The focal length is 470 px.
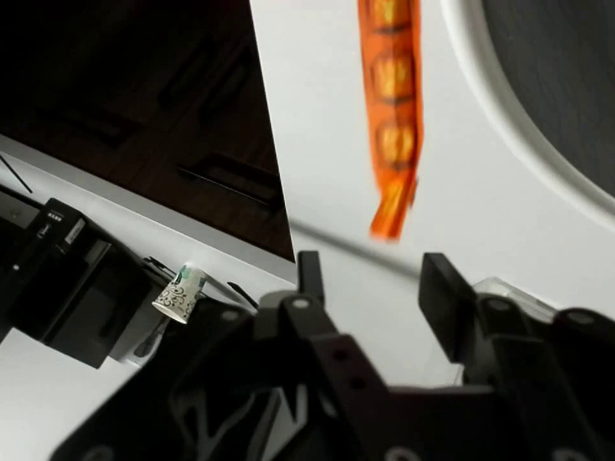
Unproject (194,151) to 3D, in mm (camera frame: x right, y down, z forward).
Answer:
(-443, -309, 1817)

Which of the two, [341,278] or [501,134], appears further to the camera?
[341,278]

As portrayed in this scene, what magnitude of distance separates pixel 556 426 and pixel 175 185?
178.9 centimetres

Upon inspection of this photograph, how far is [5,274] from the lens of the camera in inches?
39.84

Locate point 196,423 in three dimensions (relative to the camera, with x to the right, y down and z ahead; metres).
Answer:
(-0.023, 0.040, 0.095)

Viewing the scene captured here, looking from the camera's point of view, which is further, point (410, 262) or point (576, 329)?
point (410, 262)

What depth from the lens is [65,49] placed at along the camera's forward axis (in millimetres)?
2081

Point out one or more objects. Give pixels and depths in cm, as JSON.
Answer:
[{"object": "white table", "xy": [319, 186], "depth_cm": 49.7}]

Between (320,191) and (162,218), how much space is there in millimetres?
496

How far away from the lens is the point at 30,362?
1.364 m

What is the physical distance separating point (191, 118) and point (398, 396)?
1.914 m

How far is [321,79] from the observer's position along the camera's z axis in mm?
355

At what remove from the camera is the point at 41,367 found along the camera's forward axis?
136.1cm

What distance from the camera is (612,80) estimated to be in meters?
0.240

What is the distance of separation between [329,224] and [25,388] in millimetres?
1242

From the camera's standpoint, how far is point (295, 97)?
1.272ft

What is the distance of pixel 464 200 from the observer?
406mm

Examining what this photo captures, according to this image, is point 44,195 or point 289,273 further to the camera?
point 44,195
